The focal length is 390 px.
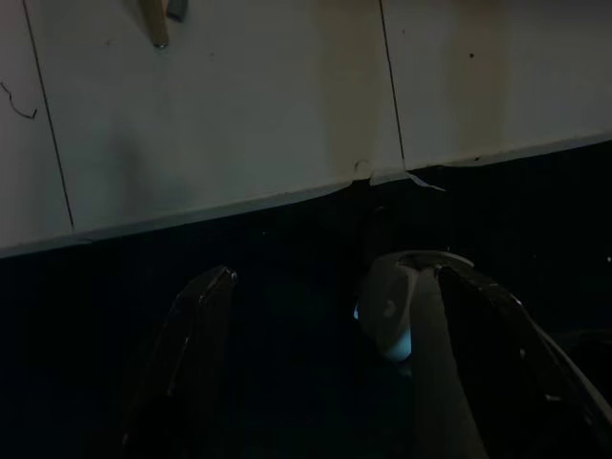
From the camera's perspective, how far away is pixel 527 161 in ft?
2.166

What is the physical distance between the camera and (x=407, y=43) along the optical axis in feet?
2.063

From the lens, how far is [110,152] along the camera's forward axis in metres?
0.578

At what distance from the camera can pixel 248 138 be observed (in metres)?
0.602

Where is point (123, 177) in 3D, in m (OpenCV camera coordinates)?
(-0.277, -0.077, 0.582)

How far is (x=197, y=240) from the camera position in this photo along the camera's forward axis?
1.950 ft

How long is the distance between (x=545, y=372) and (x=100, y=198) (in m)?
0.626

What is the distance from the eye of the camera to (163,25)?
1.853ft

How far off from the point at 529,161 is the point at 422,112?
206 mm

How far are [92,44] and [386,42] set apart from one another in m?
0.447

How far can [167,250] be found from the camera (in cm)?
59.0

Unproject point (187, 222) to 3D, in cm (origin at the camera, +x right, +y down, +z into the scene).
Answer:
(-18.4, -0.9, 59.3)

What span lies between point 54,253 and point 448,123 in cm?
64.8

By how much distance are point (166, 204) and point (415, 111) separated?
0.420 metres

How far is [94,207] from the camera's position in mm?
579

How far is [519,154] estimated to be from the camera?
657 mm

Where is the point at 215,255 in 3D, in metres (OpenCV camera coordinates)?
(-0.143, 0.042, 0.597)

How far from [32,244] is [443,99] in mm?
676
